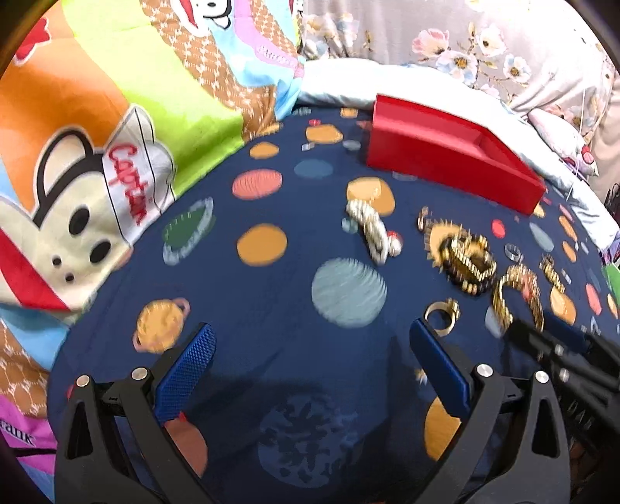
> how far away is the point at (233,396) from the camera in this shot
Approximately 10.2 centimeters.
> how far away is the point at (114,182) from the camera in this shot
Approximately 15.2 centimeters.
> how far away is the point at (298,423) from the camera in this shot
Approximately 9.5 centimeters.
